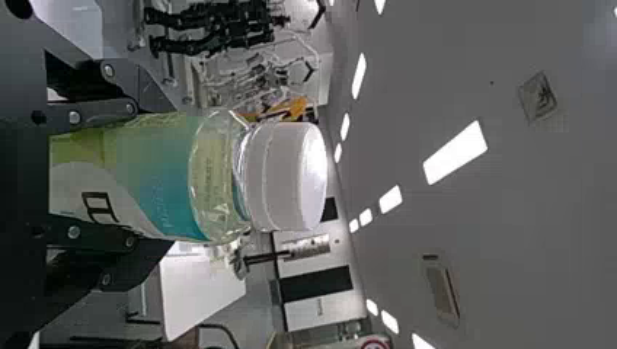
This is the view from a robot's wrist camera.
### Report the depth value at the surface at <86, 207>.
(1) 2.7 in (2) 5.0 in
(2)

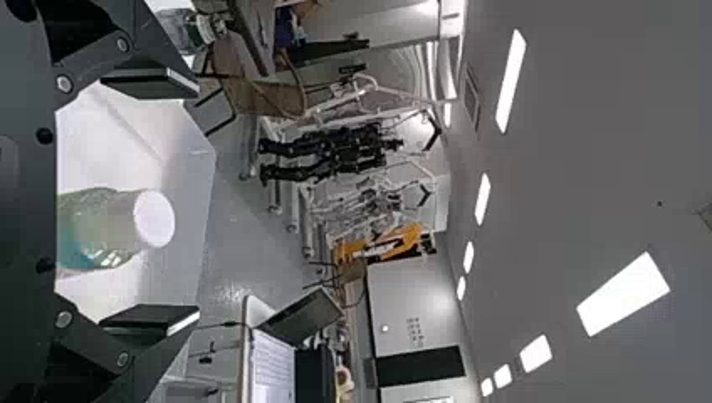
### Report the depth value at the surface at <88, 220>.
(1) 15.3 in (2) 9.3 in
(2)

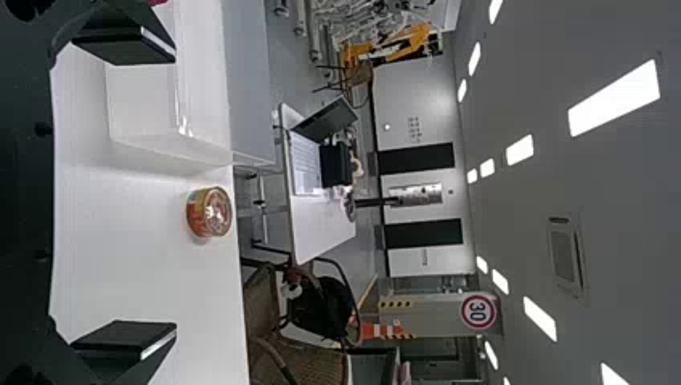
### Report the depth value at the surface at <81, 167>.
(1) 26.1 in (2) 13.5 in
(2)

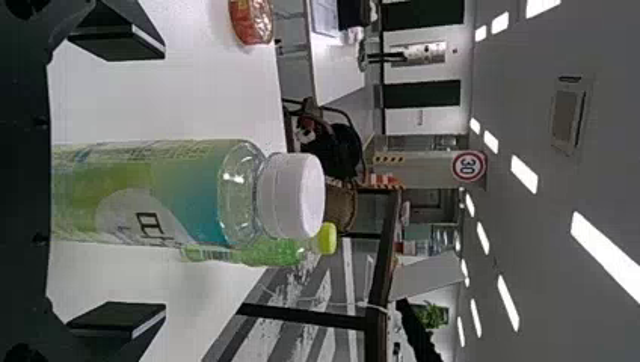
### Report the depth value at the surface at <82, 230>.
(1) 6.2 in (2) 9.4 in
(1)

